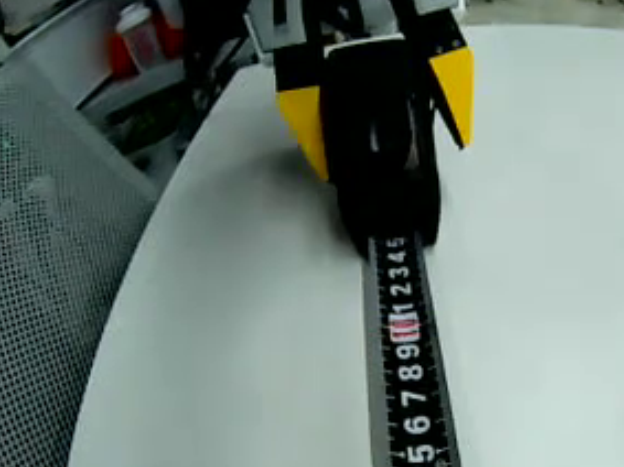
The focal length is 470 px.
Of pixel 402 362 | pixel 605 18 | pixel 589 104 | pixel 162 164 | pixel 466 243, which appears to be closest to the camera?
pixel 402 362

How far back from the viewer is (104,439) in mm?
177

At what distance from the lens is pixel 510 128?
27.8 centimetres

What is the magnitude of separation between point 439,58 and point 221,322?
15.5cm

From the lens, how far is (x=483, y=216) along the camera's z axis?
0.216 metres

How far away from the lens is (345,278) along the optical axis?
207 millimetres

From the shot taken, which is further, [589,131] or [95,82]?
[95,82]

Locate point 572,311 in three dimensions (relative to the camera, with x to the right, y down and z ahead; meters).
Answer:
(0.101, 0.028, 0.160)

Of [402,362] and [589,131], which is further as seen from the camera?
[589,131]

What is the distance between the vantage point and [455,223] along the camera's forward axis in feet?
0.712

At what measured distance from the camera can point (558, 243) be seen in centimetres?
19.1

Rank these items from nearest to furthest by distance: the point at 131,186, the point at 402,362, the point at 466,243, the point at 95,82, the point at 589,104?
the point at 402,362 → the point at 466,243 → the point at 589,104 → the point at 131,186 → the point at 95,82

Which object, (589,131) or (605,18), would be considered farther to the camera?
(605,18)

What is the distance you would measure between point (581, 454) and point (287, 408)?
105mm

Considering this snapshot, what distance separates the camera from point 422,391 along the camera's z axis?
0.468 ft

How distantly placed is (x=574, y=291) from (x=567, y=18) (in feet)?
10.304

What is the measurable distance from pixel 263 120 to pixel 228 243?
164mm

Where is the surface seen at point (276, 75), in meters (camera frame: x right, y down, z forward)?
(-0.020, -0.077, 0.221)

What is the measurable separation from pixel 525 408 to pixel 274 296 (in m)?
0.119

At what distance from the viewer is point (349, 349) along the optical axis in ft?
0.579

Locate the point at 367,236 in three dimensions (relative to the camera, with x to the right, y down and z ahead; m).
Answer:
(0.025, 0.002, 0.210)

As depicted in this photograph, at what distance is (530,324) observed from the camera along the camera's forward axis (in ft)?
0.529

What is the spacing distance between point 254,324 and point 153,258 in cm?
10.1
